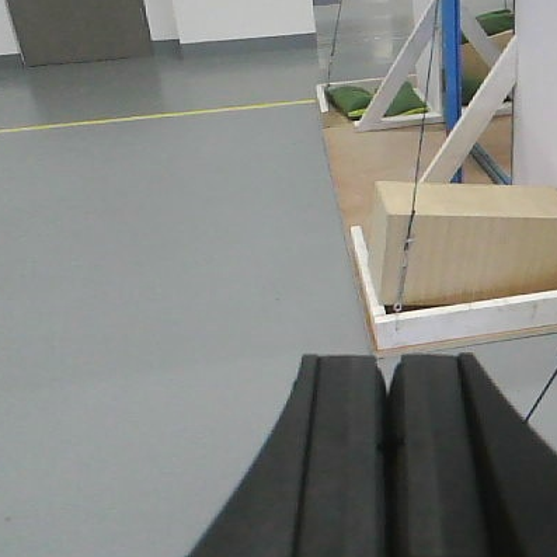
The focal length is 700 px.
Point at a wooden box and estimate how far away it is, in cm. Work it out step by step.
Pixel: (487, 243)
Edges: (473, 301), (477, 186)
Size in the image = √((477 - 473)² + (301 - 186)²) = 115 px
Real size ≈ 28.5 cm
Depth = focal length · real size / size in the image = 700 · 28.5 / 115 = 173.5 cm
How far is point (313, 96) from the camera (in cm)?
379.3
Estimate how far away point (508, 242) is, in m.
1.621
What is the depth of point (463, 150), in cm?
209.4
